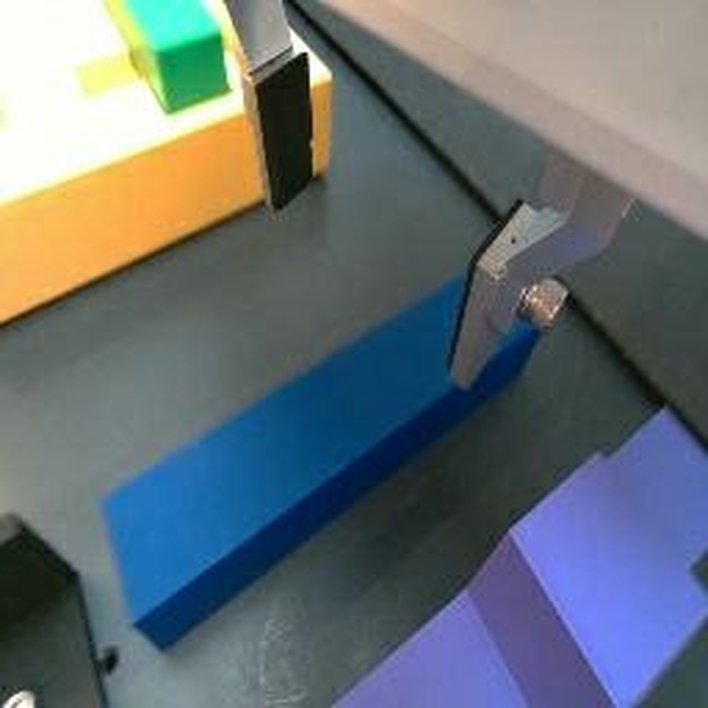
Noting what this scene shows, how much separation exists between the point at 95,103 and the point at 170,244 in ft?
0.220

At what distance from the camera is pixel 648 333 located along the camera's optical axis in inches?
9.15

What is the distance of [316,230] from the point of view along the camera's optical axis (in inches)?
10.90

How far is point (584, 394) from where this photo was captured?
0.766 ft

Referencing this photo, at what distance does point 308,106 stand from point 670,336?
0.207 meters

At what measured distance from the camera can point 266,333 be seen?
237 mm

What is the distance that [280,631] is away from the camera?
6.71 inches

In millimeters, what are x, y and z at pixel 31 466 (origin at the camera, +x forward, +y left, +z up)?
(194, 143, -38)

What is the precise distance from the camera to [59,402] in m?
0.209

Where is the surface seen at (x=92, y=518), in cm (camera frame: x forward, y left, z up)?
(18.5, 11.0, -5.4)

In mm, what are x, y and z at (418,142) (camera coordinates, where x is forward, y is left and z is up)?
(331, -56, 122)

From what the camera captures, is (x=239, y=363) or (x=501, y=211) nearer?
(x=239, y=363)

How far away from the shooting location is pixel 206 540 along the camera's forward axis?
0.149m

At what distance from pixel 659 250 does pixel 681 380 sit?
53mm

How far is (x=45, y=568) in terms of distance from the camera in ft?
0.497

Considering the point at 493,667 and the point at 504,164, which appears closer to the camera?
the point at 493,667

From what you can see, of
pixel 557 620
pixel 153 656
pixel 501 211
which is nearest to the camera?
pixel 557 620

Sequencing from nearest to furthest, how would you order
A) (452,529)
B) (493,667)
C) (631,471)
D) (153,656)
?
1. (493,667)
2. (631,471)
3. (153,656)
4. (452,529)

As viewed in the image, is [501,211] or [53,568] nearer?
[53,568]

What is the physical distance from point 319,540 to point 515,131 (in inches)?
9.05

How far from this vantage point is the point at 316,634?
0.171 meters

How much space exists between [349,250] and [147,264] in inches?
4.76

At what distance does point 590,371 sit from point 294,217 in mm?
191
